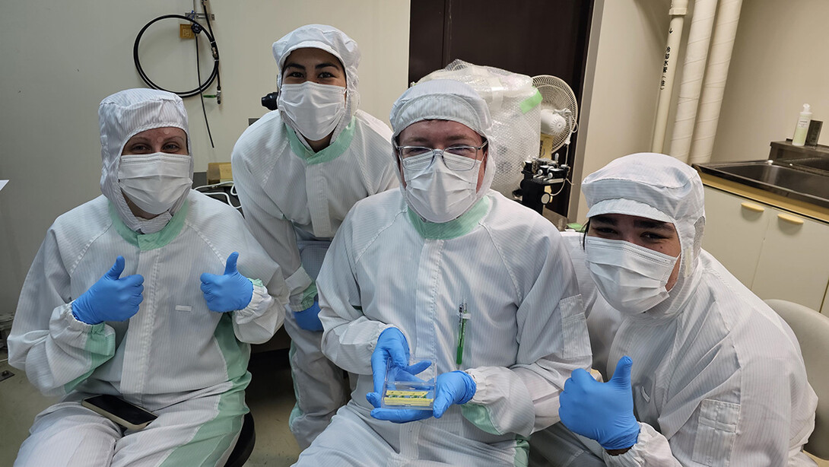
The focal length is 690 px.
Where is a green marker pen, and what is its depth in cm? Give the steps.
Pixel: (461, 331)
Endpoints: (458, 366), (463, 300)
Size in pixels = √((463 - 458)² + (366 - 300)²) = 66 px
True size ≈ 11.6 cm
Depth = focal length · true size / size in pixels = 690 · 11.6 / 66 = 121.3 cm
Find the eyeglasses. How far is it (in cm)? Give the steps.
Pixel: (447, 154)
Endpoints: (399, 157), (477, 156)
Size in pixels = √((477 - 399)² + (157 - 156)²) = 78 px
True size ≈ 13.6 cm
Depth = focal length · true size / size in pixels = 690 · 13.6 / 78 = 120.3 cm
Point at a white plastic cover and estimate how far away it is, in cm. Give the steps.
Pixel: (504, 116)
Endpoints: (478, 65), (522, 176)
Size in pixels = √((522 - 478)² + (176 - 65)²) = 119 px
True size ≈ 33.1 cm
Depth = focal length · true size / size in pixels = 690 · 33.1 / 119 = 191.9 cm
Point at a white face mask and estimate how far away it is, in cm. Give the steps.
Pixel: (628, 274)
Endpoints: (584, 249), (667, 295)
Size in pixels = √((667 - 584)² + (295 - 249)²) = 95 px
True size ≈ 14.8 cm
Depth = focal length · true size / size in pixels = 690 · 14.8 / 95 = 107.5 cm
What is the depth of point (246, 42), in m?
2.43
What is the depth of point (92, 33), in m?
2.24
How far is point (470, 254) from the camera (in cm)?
125.2
